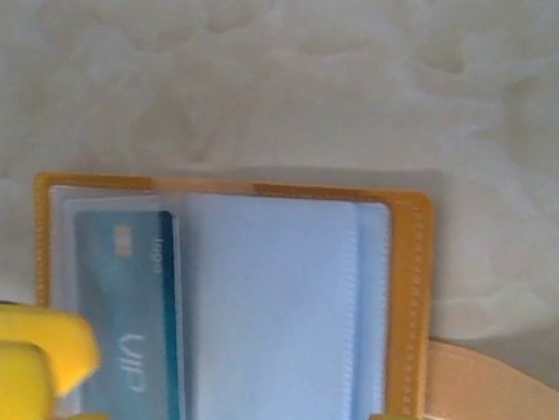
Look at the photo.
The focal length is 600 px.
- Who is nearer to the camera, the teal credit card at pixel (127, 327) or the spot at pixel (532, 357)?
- the spot at pixel (532, 357)
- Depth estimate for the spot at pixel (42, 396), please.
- 119 mm
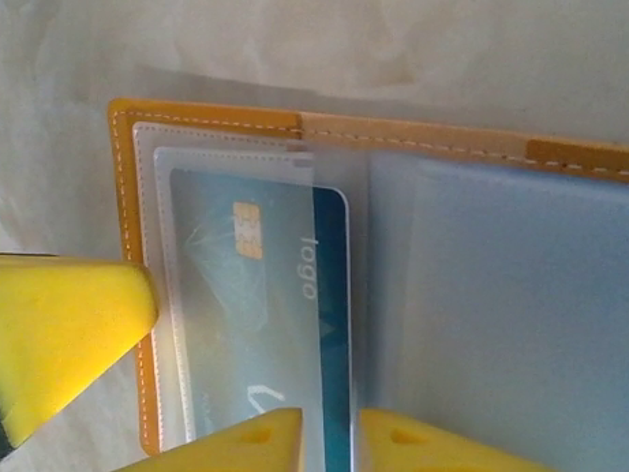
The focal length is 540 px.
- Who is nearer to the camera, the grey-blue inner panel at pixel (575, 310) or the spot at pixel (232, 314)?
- the grey-blue inner panel at pixel (575, 310)
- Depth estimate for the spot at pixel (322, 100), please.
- 103 mm
